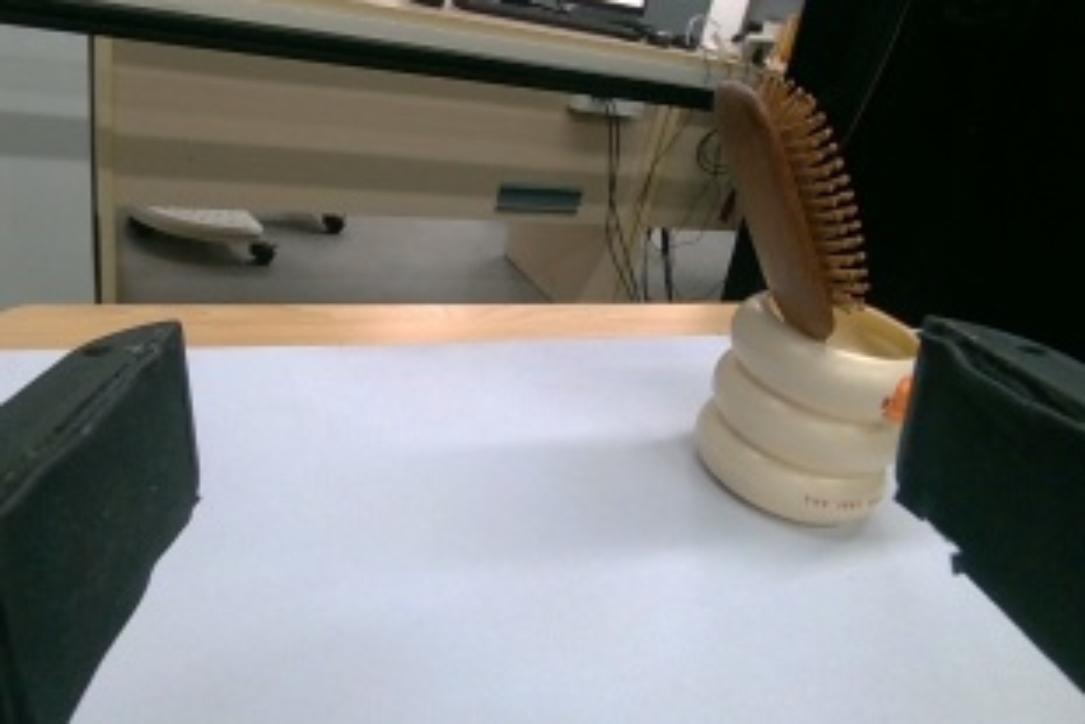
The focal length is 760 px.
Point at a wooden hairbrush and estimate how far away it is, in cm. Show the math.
Position in the image: (778, 145)
Opposite edges: (759, 82), (835, 322)
Apparent size = √((835 − 759)² + (322 − 82)²) = 252 px
Real size ≈ 11.7 cm
Distance = focal length × real size ÷ apparent size = 760 × 11.7 ÷ 252 = 35.3 cm
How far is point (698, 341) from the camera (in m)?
0.587
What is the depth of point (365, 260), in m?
2.196
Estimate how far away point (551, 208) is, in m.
1.752
